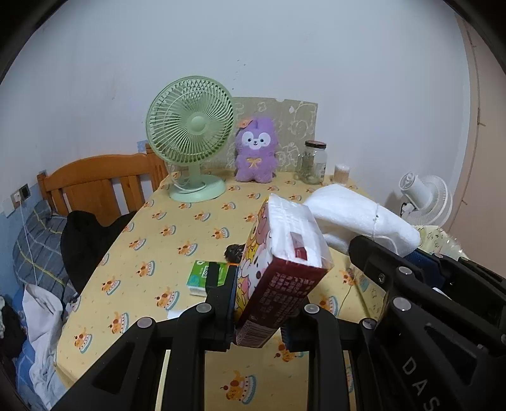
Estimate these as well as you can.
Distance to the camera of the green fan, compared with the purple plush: closer.
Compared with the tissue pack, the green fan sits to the left in the photo.
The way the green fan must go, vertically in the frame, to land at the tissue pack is down.
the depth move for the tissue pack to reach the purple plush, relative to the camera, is farther
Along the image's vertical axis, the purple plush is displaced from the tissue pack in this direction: up.
